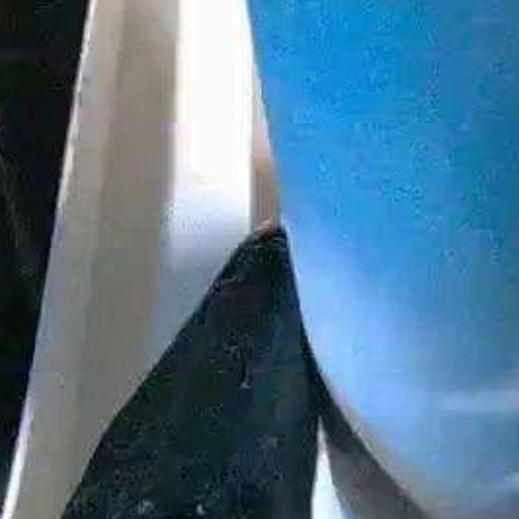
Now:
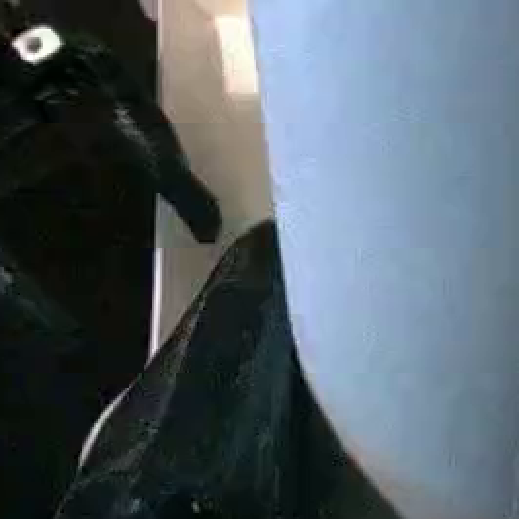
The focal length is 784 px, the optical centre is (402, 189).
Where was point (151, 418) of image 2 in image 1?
on the gripper
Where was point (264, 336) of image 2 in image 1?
on the gripper
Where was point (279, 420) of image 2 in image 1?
on the gripper
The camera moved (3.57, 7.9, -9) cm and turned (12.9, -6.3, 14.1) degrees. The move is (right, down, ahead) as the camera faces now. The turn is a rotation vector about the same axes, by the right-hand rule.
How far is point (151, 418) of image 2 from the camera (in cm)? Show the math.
Match in image 1: it moves with the camera, so can't triangulate
Depth ≈ 6.1 cm
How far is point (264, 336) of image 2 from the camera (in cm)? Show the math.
Match in image 1: it moves with the camera, so can't triangulate
Depth ≈ 7.0 cm
